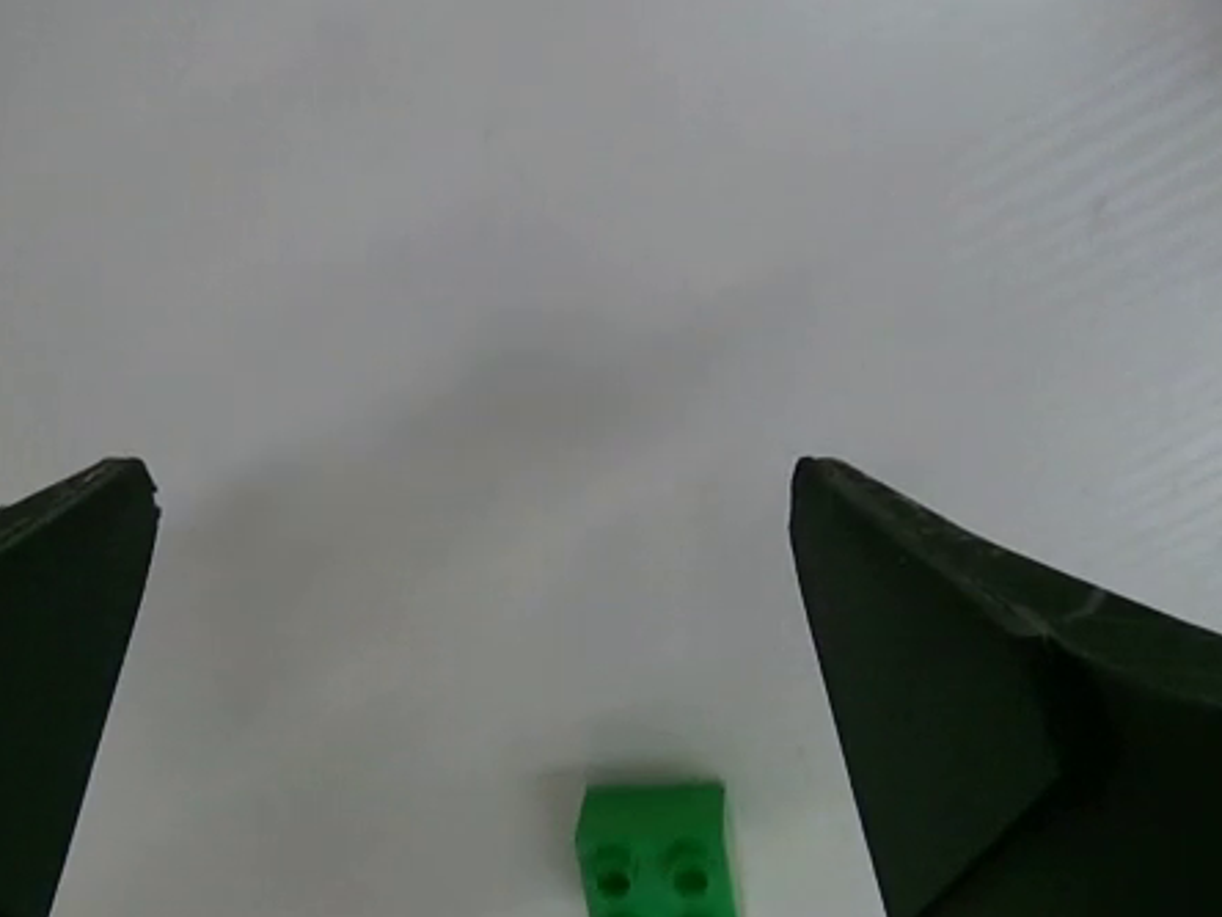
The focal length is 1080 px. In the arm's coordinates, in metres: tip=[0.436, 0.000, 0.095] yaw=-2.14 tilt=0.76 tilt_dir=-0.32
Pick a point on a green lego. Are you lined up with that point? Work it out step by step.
Green lego: pixel (659, 893)
Going straight down, the gripper lands at: (563, 387)
Offset right in the image ≈ 0.023 m
Offset up in the image ≈ -0.103 m
Image right, in the arm's axes = (cos(yaw), sin(yaw)) = (cos(-2.14), sin(-2.14)) = (-0.539, -0.842)
Image up, in the arm's axes = (-sin(yaw), cos(yaw)) = (0.842, -0.539)
Move = offset right × image right + offset up × image up = 0.023 × (-0.539, -0.842) + (-0.103) × (0.842, -0.539) = (-0.099, 0.036) m
Target = tip + move = (0.436, 0.000) + (-0.099, 0.036) = (0.337, 0.036) m
Distance to move = √((-0.099)² + 0.036²) = 0.105 m
Lined up (within 0.02 m)? 0.105 ≥ 0.02, so no
